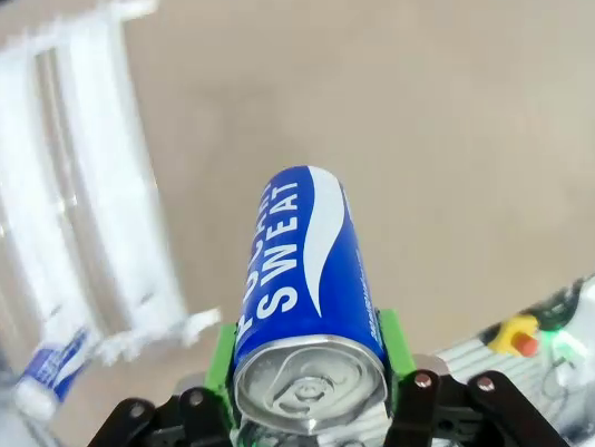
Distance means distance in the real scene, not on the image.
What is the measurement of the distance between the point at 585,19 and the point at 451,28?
0.903 feet

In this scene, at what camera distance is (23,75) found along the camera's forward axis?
14.31 inches

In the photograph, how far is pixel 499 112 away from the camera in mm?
463

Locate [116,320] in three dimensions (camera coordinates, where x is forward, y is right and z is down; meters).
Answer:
(0.436, -0.215, 0.115)

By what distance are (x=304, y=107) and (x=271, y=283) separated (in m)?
0.33

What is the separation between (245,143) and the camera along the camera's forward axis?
0.42 m

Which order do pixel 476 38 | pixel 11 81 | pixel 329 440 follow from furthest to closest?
pixel 329 440
pixel 476 38
pixel 11 81

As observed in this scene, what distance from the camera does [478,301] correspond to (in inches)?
20.14

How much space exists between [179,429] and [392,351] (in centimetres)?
6.6

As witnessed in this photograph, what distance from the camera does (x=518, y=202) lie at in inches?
19.40

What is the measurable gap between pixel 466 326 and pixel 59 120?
576mm

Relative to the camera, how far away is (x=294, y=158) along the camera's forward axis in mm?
436

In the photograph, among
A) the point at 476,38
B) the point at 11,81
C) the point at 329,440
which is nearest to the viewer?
the point at 11,81

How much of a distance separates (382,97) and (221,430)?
1.362 ft

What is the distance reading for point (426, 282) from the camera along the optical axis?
49.1 cm

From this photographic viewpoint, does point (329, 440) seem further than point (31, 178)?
Yes

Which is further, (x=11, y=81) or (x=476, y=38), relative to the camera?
(x=476, y=38)

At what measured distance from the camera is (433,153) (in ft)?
1.51

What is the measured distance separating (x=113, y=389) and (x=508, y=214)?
0.57 m

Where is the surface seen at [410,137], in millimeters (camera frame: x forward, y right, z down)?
(452, 132, -101)

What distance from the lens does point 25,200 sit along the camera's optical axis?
0.39 meters

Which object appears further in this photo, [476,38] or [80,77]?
[476,38]

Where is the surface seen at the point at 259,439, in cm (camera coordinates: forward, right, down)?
(62.7, -6.7, 37.4)
